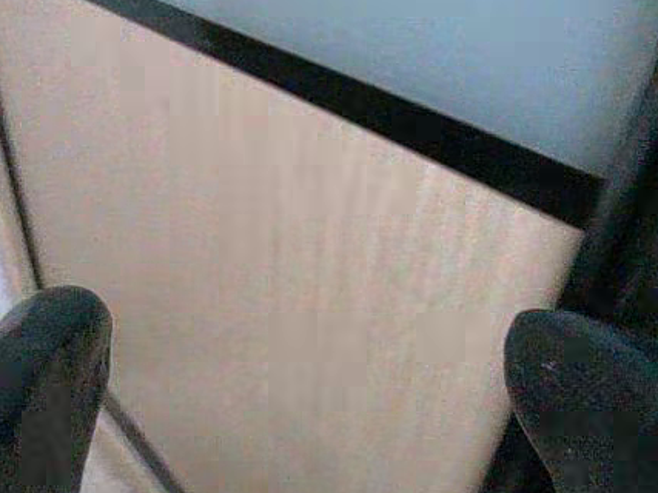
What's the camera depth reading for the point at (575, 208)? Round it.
9 inches.
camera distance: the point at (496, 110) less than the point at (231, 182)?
Yes.
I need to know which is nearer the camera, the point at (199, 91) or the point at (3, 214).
The point at (199, 91).
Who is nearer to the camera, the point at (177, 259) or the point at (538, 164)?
The point at (538, 164).
